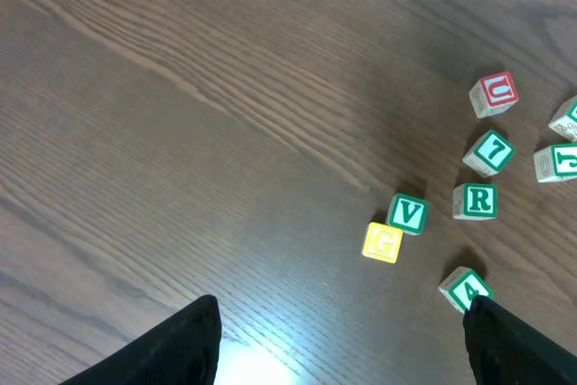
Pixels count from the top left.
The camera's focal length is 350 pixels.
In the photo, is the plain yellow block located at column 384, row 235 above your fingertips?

yes

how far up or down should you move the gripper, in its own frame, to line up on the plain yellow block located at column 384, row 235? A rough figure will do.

10 centimeters down

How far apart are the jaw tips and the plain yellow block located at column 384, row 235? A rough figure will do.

approx. 21 centimeters

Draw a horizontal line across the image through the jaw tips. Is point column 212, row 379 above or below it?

below

